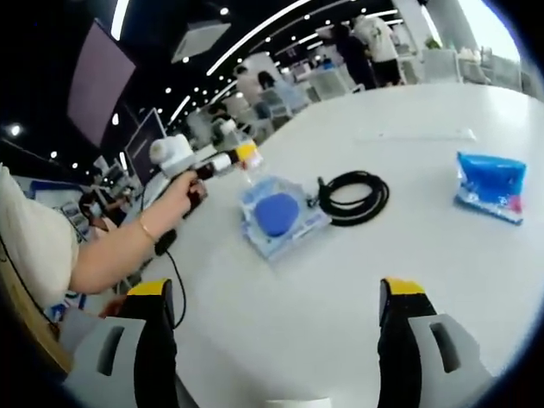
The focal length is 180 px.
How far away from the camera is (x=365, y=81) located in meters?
1.763

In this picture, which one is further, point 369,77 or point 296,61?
point 296,61

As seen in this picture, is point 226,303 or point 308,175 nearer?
point 226,303

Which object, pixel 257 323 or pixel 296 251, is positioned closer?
pixel 257 323

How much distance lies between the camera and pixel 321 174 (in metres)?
0.357

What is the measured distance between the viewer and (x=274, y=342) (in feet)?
0.513

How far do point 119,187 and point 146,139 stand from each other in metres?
4.018

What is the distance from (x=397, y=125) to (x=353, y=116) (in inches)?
7.92

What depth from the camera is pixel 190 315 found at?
238 millimetres

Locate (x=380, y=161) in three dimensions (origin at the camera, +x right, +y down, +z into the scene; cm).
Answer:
(19.9, -7.7, 28.7)

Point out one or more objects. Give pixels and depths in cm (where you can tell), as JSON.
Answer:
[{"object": "coiled black cable", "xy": [353, 197]}, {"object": "blue packet", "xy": [490, 184]}, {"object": "flat white strip", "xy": [418, 134], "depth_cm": 27.7}]

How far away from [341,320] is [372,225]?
4.87 inches

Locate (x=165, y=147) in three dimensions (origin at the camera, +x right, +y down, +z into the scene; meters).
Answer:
(-0.180, -0.096, 0.262)

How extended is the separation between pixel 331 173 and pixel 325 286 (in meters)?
0.224

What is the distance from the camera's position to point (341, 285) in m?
0.174

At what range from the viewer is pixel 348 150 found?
1.215ft

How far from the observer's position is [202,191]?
347mm

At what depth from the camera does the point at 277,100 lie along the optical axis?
2446 mm
